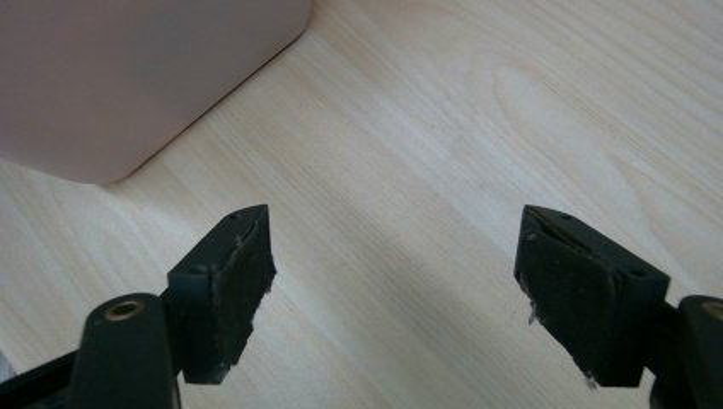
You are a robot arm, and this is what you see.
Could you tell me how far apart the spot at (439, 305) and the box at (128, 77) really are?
15.1 centimetres.

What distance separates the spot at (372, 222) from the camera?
16.9 centimetres.

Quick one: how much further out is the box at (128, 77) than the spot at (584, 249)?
6.1 centimetres.

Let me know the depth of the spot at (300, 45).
19.2 centimetres.

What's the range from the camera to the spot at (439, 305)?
16.0 centimetres.

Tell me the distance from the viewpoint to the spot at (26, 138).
12.6 centimetres.

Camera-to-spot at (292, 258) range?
16.7 centimetres.

